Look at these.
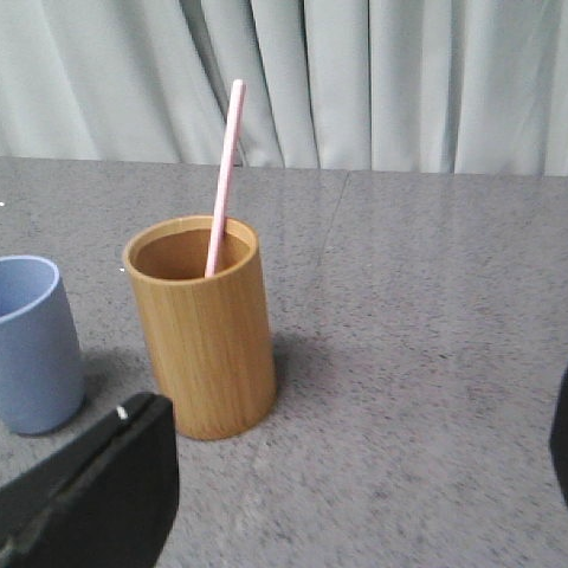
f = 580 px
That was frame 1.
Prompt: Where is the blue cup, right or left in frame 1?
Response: left

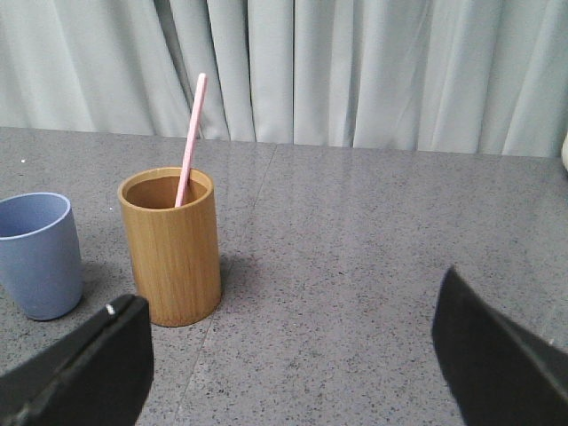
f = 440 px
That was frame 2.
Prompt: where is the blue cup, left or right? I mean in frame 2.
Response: left

